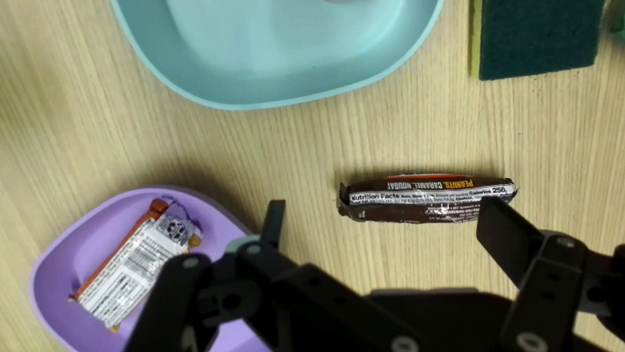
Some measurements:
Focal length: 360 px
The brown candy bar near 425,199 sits 25 centimetres from the camera.
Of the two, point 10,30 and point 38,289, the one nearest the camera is point 10,30.
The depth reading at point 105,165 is 26 centimetres.
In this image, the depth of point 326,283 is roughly 9 centimetres.
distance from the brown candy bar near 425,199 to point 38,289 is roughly 30 centimetres
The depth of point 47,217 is 28 centimetres.
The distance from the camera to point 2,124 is 25 centimetres.
